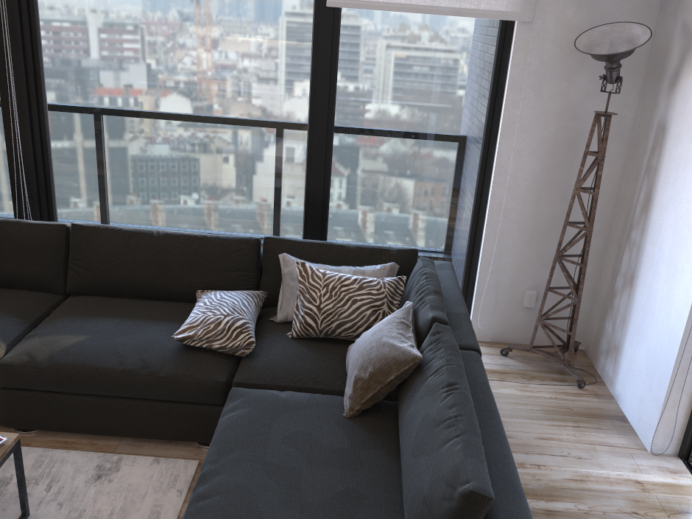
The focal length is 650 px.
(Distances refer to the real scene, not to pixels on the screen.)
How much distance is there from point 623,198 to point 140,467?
2719 millimetres

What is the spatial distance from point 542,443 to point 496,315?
3.29 feet

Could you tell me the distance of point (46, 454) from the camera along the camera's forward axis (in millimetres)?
2657

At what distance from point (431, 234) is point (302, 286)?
109 cm

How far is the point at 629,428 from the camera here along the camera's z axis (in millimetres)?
3139

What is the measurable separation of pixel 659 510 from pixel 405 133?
2159 millimetres

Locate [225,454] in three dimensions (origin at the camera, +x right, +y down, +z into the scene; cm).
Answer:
(-40, 65, 218)

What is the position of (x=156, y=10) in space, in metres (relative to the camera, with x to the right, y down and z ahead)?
(-0.98, -1.29, 3.39)

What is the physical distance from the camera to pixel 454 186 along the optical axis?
3.66 m

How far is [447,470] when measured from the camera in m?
1.74

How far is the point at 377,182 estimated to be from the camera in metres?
3.67

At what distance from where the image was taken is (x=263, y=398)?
2496mm

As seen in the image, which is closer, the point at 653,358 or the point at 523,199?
the point at 653,358

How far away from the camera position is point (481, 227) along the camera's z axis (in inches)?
146

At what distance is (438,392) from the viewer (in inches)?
82.7

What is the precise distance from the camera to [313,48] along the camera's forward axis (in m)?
3.41

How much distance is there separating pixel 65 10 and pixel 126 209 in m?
1.09

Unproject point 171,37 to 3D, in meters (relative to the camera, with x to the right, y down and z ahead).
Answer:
(-0.91, -1.16, 3.43)

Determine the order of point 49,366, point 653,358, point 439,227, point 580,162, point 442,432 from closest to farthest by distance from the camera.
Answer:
point 442,432 < point 49,366 < point 653,358 < point 580,162 < point 439,227

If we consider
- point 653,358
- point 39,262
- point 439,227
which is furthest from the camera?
point 439,227

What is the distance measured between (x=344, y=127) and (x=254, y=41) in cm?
65

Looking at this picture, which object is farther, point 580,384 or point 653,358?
point 580,384

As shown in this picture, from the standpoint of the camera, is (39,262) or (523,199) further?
(523,199)
